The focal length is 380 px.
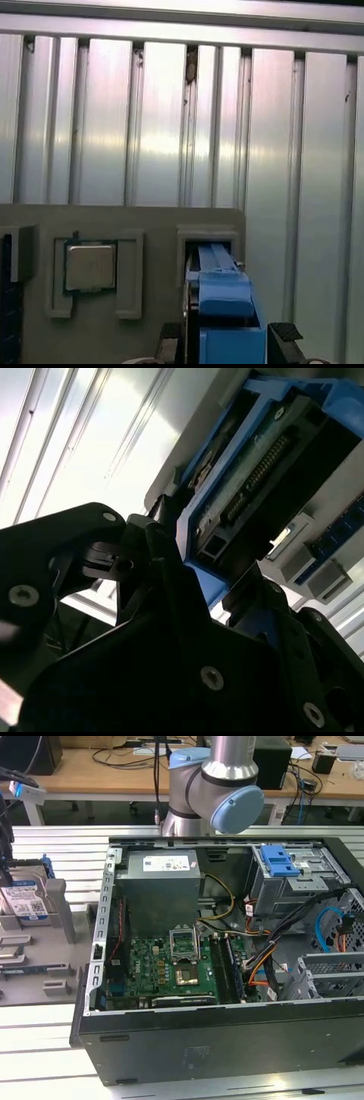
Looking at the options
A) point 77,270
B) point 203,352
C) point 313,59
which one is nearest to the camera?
point 203,352

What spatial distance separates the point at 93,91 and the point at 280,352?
8.92 inches

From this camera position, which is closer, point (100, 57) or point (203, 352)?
point (203, 352)

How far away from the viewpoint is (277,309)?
10.80 inches

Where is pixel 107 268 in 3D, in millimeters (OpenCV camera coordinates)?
(-50, 59, 264)

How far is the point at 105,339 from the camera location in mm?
268

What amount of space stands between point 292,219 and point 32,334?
203 mm

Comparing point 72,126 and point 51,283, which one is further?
point 72,126

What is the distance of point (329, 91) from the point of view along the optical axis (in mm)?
282

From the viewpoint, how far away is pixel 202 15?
286mm

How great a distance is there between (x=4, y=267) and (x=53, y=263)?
0.099 feet

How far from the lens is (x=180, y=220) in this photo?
270 mm

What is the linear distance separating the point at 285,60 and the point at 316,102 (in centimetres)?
3.9

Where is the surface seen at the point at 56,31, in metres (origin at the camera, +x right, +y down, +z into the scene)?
(-0.092, -0.111, 0.287)

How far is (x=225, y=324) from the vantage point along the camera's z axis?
0.396ft

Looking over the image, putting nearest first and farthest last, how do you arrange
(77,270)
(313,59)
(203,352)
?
(203,352), (77,270), (313,59)

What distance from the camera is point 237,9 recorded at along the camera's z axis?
283 mm

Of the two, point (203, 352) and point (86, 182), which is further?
point (86, 182)

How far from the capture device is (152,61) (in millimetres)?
285

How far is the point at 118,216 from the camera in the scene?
0.891 feet

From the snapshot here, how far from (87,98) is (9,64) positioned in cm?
6.2

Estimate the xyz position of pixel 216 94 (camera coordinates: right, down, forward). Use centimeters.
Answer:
(2.6, -6.5, 28.4)

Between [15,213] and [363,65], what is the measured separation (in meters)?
0.28
